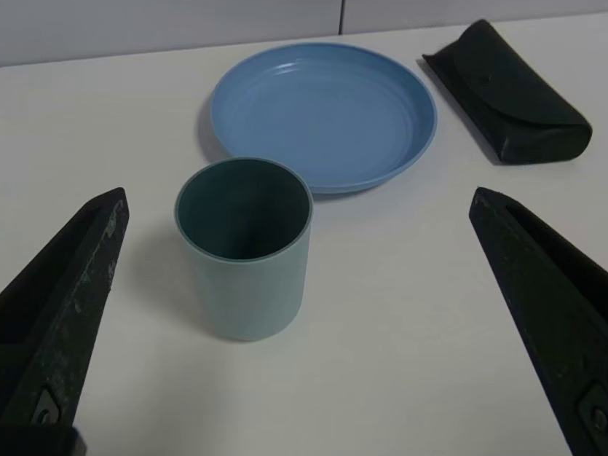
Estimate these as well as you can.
Q1. Ignore everything else; how wide is the black case seen at <504, 112>? Measure in cm. No need to be exact.
A1. 7

Q2. Estimate how far the blue plate seen at <324, 112> lies from the black case seen at <504, 112> in the physical scene. Measure in cm. No need to be exact.
A2. 15

